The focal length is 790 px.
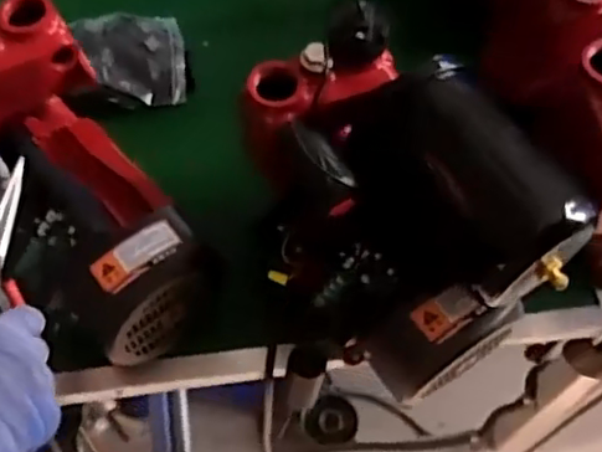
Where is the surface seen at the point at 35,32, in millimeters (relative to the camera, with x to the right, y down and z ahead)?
(-199, -144, 577)

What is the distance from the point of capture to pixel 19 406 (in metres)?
0.48

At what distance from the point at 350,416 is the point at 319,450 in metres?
0.13

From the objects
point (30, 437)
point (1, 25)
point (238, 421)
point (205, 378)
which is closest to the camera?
point (30, 437)

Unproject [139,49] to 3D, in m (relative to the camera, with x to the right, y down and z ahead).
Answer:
(-0.161, -0.177, 0.776)

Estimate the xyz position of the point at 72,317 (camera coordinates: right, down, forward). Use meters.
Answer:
(-0.180, 0.072, 0.615)

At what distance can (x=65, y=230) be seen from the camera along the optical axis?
1.875 ft

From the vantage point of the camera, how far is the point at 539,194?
0.51 meters

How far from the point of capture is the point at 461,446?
1207 mm

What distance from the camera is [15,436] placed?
0.48 m

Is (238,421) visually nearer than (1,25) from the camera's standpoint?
No

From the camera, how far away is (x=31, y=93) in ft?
1.95

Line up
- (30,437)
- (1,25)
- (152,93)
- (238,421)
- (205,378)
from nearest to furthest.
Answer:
(30,437) < (1,25) < (205,378) < (152,93) < (238,421)

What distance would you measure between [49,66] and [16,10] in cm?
4.6

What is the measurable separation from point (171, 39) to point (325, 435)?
0.79 metres

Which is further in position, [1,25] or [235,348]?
[235,348]

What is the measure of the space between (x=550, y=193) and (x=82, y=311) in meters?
0.36

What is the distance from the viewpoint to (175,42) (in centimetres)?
79.9

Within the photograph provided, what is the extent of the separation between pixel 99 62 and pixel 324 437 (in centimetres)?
80.8

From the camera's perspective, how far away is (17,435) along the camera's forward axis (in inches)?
18.81

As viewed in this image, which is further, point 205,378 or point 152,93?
point 152,93

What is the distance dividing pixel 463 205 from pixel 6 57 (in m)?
0.35

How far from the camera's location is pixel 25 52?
22.67 inches
